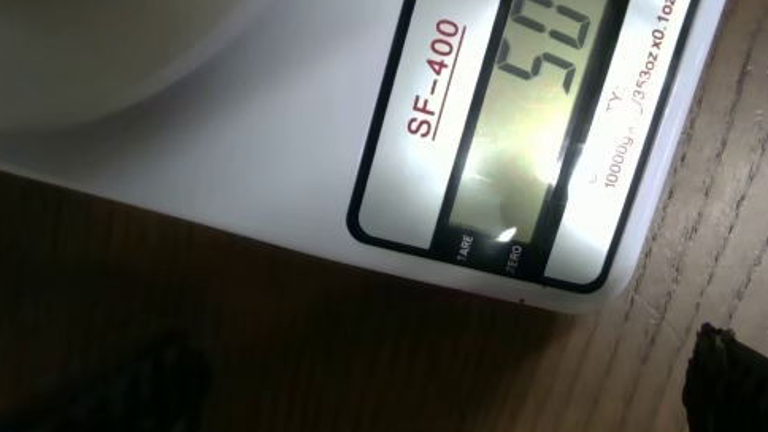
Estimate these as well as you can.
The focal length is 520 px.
Gripper aimed at the display at (x=537, y=118), within 20 mm?
[A] No
[B] Yes
[A] No
Would the hand remain short of the display at (x=537, y=118) following a 10 mm forward move along its axis?
[A] No
[B] Yes
[B] Yes
